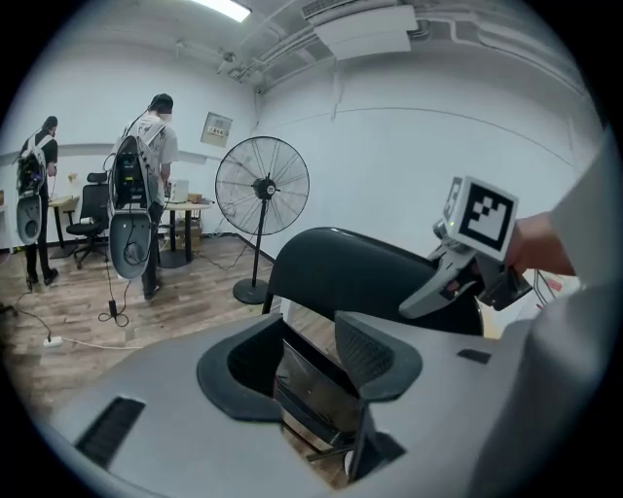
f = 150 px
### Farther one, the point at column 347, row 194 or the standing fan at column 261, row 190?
The point at column 347, row 194

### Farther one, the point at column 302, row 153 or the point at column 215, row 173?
The point at column 215, row 173

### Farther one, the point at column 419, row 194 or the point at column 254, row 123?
The point at column 254, row 123

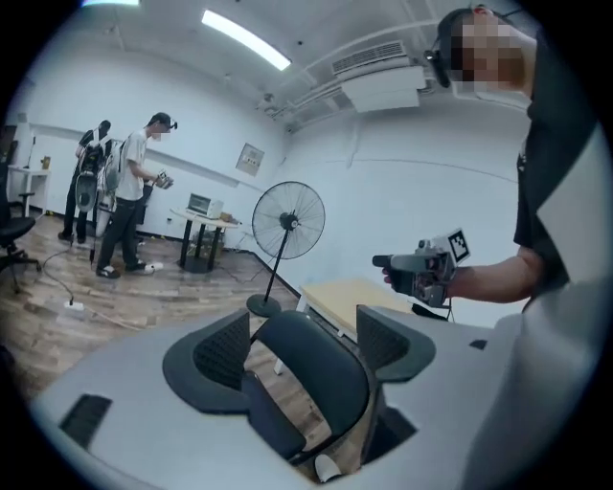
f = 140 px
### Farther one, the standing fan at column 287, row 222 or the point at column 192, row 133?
The point at column 192, row 133

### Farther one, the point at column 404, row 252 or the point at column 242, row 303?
The point at column 242, row 303

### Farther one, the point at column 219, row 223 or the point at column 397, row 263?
The point at column 219, row 223

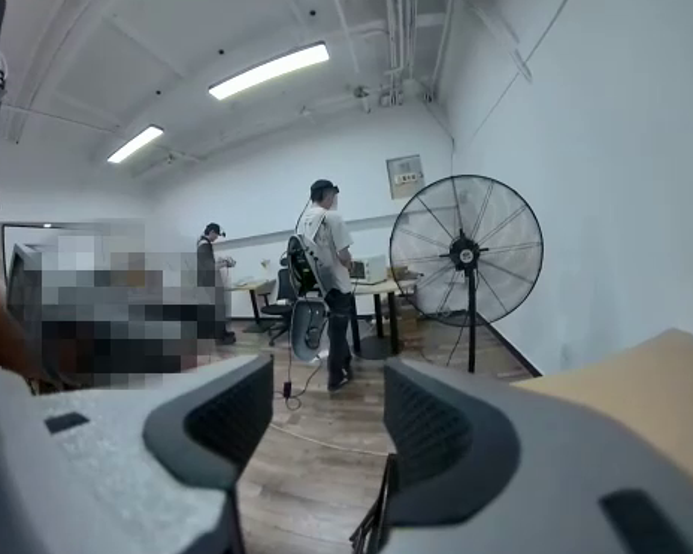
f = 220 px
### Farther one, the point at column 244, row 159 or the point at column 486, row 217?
The point at column 244, row 159

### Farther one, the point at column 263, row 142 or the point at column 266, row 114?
The point at column 263, row 142

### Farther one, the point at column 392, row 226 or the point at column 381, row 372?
The point at column 392, row 226

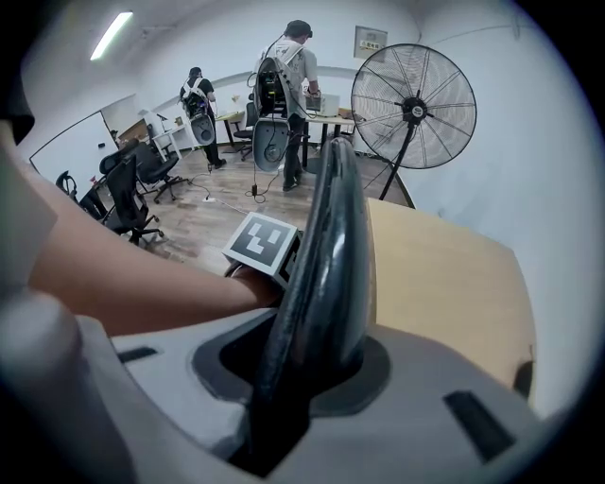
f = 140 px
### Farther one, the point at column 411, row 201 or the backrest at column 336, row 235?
The point at column 411, row 201

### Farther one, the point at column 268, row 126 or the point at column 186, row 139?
The point at column 186, row 139

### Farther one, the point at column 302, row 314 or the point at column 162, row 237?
The point at column 162, row 237

